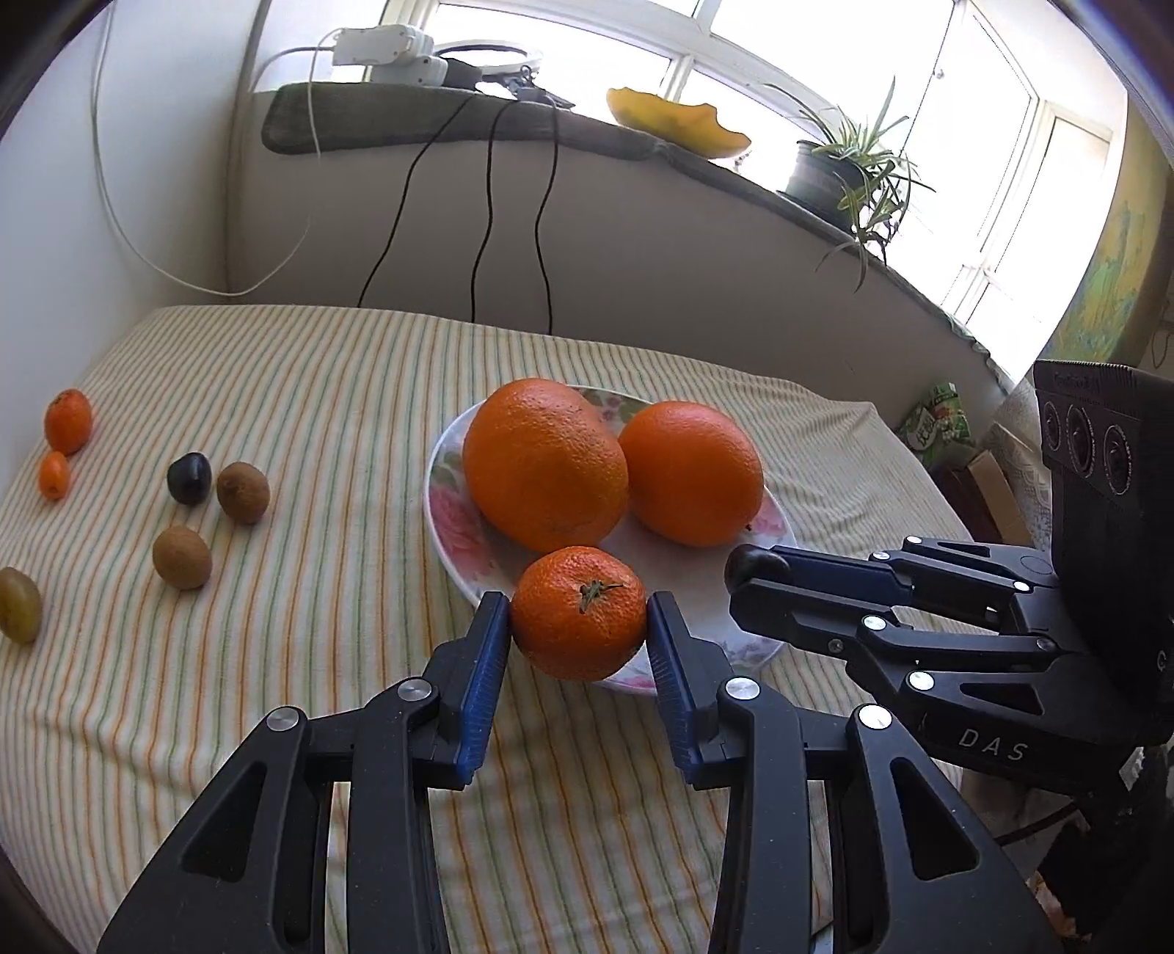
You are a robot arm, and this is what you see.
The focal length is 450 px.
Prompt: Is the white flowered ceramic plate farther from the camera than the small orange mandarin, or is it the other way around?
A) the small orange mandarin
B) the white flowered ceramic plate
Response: B) the white flowered ceramic plate

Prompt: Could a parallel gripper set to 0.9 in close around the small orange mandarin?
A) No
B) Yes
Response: A) No

